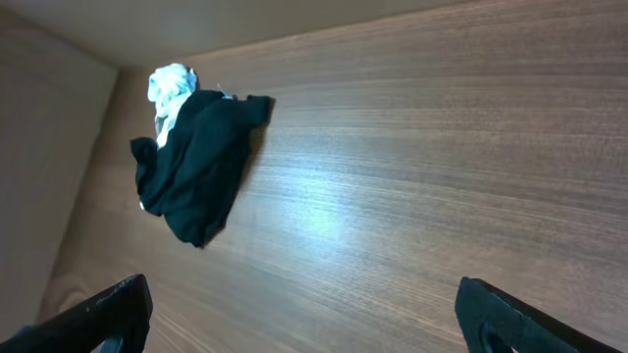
measured fingertip distance to the black cloth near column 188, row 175	44.8 cm
